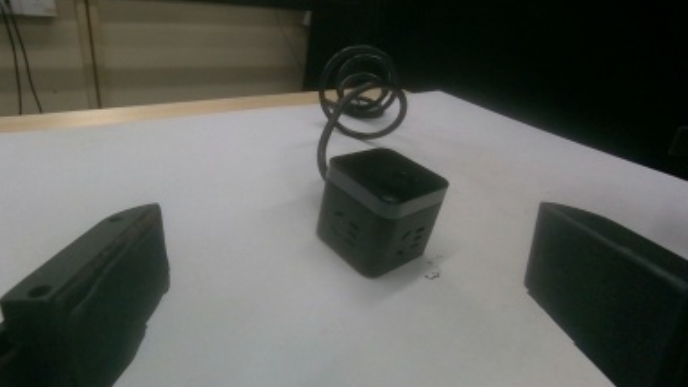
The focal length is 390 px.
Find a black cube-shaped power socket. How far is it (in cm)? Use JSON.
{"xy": [382, 192], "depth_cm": 21.8}
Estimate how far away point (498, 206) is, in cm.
34.8
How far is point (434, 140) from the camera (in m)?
0.470
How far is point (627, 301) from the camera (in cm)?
6.8
